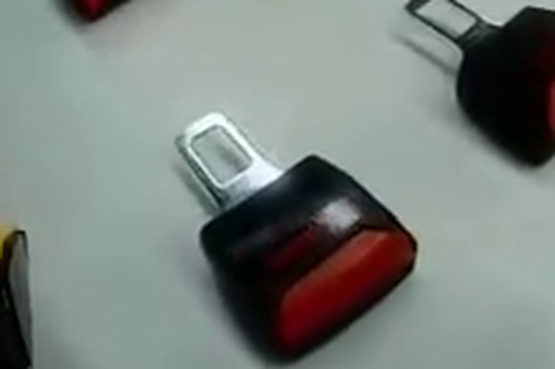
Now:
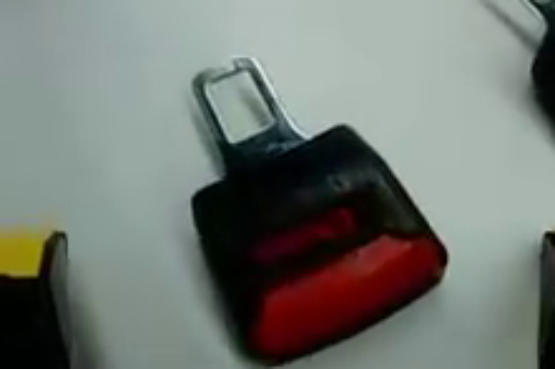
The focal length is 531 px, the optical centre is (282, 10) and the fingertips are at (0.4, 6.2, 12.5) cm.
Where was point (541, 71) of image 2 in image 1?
[463, 91]
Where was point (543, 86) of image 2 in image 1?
[467, 102]
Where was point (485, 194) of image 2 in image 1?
[434, 192]
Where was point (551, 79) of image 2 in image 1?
[473, 95]
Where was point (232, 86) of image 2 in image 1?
[210, 141]
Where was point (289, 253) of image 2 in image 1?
[292, 258]
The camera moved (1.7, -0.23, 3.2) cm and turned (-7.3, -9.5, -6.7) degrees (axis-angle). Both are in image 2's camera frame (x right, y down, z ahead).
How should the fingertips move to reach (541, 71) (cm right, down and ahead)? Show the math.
In image 1: (463, 91)
Lens distortion: large, but it mostly cancels out here
With the camera's turn undone = (463, 91) rotated by (7.3, 9.5, 6.7) degrees = (557, 53)
Disparity in y = 53 - 71 = -18 px
Pixels from centre = 53 - 10 = 43 px
Depth = (focal length · move down - pixels from centre · move ahead) / disparity = (531 · (-0.23) - 43 · 3.2) / (-18) = (-122.13 - 137.6) / (-18) = -259.73 / (-18) = 14.4 cm
Right of the camera ≈ 7.7 cm
Down from the camera ≈ 1.8 cm
From the fingertips = (right, down, depth) - fingertips = (7.7, 1.8, 14.4) - (0.4, 6.2, 12.5) = (7.3, -4.4, 1.9) cm
If I closed now, would that point be between the fingertips? no
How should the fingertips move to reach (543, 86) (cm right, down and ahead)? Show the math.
In image 1: (467, 102)
Lens distortion: large, but it mostly cancels out here
With the camera's turn undone = (467, 102) rotated by (7.3, 9.5, 6.7) degrees = (559, 65)
Disparity in y = 65 - 86 = -21 px
Pixels from centre = 65 - 10 = 55 px
Depth = (focal length · move down - pixels from centre · move ahead) / disparity = (531 · (-0.23) - 55 · 3.2) / (-21) = (-122.13 - 176) / (-21) = -298.13 / (-21) = 14.2 cm
Right of the camera ≈ 7.7 cm
Down from the camera ≈ 2.3 cm
From the fingertips = (right, down, depth) - fingertips = (7.7, 2.3, 14.2) - (0.4, 6.2, 12.5) = (7.3, -3.9, 1.7) cm
If I closed now, would that point be between the fingertips? no
